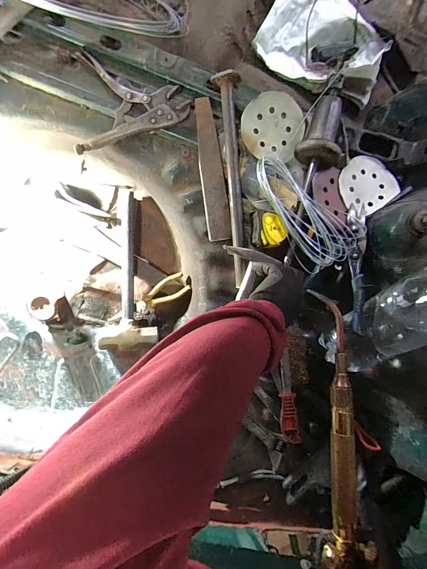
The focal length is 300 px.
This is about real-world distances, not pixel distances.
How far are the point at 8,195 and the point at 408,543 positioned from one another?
3.399 feet

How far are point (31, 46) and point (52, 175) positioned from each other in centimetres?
22.3

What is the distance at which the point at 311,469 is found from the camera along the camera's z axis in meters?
0.58

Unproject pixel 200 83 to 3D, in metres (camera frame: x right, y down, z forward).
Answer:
(-0.025, -0.372, 0.559)

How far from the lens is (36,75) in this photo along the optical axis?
0.53 metres

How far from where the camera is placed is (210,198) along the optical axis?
550 millimetres

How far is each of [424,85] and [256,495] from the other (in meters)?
1.01

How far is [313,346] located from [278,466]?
24.8 centimetres

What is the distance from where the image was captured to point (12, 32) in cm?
51.8

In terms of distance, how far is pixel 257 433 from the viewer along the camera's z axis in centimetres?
58.8

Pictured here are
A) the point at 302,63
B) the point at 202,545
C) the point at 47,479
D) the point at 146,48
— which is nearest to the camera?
the point at 47,479

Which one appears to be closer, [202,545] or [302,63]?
[202,545]

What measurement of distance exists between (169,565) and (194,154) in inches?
22.25

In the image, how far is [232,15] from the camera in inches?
30.65

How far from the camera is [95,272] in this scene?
0.66 m

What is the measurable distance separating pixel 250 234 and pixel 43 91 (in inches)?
17.63

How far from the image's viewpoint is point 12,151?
632 mm

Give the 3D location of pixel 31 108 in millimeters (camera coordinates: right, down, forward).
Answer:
(-322, -311, 527)

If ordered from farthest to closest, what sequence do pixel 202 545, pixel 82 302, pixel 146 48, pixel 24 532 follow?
pixel 82 302 > pixel 146 48 > pixel 202 545 > pixel 24 532

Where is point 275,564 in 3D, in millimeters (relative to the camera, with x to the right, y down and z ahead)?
(77, 349, 367)

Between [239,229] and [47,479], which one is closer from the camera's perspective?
[47,479]

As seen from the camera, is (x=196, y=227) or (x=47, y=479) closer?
(x=47, y=479)

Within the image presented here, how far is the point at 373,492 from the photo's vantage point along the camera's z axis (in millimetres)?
567
